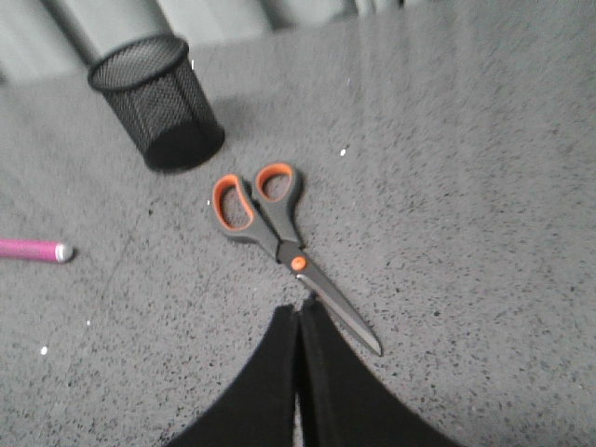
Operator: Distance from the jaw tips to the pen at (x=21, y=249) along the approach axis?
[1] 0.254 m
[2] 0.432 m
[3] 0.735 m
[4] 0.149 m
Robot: 1
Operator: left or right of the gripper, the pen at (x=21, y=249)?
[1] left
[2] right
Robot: 1
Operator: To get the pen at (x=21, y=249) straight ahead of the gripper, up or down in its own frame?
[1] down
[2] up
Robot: 1
